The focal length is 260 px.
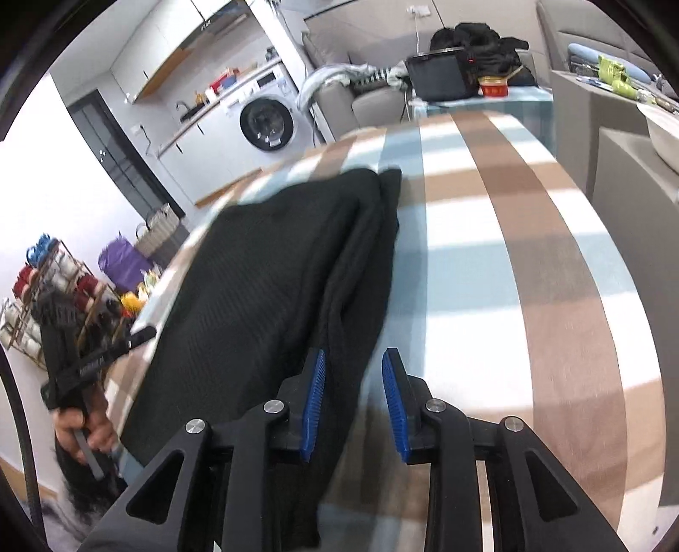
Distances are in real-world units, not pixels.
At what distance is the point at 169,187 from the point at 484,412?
2.999m

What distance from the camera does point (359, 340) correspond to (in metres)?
0.139

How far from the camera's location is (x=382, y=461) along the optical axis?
102mm

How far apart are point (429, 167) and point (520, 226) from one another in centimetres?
14.4

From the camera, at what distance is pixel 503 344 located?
11.7 centimetres

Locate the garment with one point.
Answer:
[276, 276]

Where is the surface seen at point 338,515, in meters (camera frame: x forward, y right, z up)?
(0.088, -0.002, -0.116)

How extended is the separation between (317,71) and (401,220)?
1.648m

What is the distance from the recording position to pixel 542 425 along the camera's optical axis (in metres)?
0.081

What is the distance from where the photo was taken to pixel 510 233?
16.4 cm

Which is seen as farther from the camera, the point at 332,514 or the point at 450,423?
the point at 332,514

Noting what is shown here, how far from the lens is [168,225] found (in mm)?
1311

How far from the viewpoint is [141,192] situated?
6.315ft

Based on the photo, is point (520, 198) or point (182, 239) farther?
point (182, 239)

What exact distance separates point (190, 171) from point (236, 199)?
228.2 centimetres

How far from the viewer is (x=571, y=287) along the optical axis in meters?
0.116

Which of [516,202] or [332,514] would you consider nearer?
[332,514]

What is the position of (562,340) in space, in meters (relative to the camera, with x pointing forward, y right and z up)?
(0.102, 0.121, -0.033)
